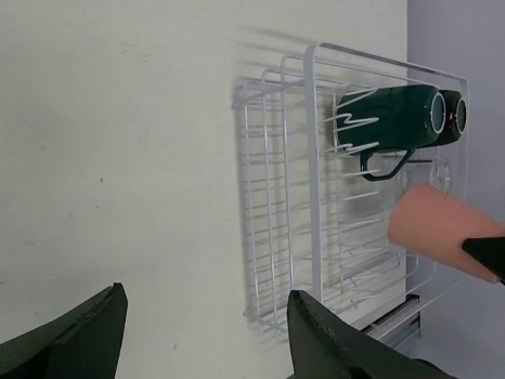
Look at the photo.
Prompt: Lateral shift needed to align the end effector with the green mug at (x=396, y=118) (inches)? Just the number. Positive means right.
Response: +8.1

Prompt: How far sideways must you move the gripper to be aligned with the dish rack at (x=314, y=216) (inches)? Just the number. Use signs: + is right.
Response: +3.4

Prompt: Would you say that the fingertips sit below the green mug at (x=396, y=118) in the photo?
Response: Yes.

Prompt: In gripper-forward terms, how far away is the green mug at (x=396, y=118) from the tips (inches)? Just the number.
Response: 14.0

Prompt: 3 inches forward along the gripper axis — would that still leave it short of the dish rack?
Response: Yes.

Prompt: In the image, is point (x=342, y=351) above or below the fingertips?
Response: Below.

